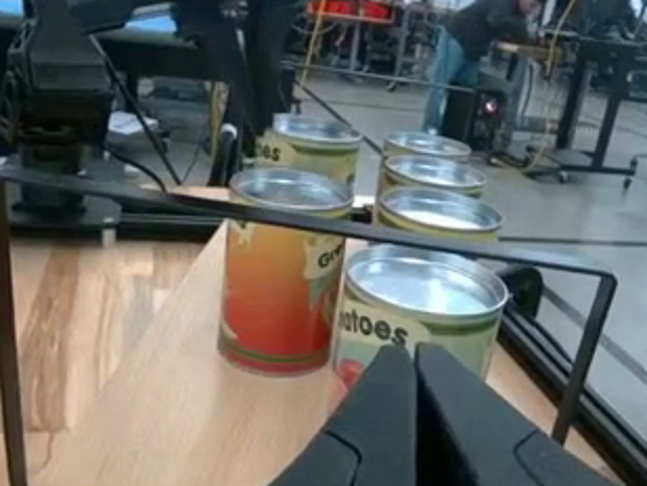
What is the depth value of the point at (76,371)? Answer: roughly 44.1 cm
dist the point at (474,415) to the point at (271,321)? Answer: roughly 29.7 cm
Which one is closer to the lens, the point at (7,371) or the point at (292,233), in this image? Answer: the point at (7,371)
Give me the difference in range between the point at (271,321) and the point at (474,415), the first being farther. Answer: roughly 29.3 cm
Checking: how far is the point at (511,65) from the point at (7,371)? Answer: roughly 453.8 cm
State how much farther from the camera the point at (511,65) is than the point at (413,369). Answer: roughly 431.8 cm
